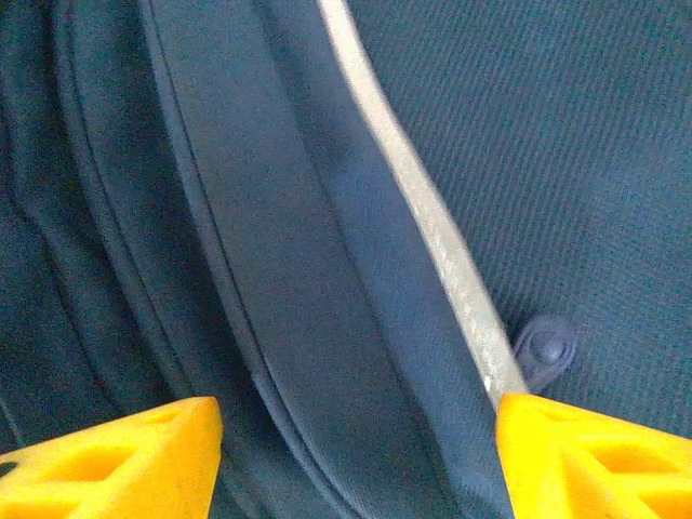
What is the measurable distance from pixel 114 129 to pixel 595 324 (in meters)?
0.14

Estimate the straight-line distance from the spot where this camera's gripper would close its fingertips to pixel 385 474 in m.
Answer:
0.02

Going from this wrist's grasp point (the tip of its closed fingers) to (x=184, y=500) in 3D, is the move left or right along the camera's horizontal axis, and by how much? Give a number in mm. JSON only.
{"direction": "left", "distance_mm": 31}

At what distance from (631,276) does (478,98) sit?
0.197ft

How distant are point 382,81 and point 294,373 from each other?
0.08 m

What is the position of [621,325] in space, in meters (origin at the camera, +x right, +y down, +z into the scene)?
(0.067, 0.016, 0.105)

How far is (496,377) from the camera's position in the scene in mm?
100

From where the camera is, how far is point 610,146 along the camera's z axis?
0.356 ft

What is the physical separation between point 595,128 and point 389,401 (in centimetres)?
8.8

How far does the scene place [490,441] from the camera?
100mm

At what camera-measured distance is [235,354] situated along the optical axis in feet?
0.35

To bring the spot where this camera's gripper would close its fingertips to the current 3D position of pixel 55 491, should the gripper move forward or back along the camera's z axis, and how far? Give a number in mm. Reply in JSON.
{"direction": "back", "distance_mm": 35}

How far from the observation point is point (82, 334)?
10.9 cm

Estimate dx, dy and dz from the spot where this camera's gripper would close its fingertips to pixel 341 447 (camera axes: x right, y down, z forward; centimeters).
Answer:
(-0.4, 1.1, 1.0)

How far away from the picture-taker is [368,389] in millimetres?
106

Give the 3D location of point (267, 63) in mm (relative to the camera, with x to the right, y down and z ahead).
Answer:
(-22, -52, 112)

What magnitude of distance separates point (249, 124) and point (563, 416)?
0.321 ft

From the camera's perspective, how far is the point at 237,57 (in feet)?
0.37

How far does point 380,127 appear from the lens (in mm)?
106

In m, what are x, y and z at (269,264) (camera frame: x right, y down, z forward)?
(-0.021, 0.001, 0.107)

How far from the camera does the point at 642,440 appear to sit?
69mm

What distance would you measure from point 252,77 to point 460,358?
90 mm
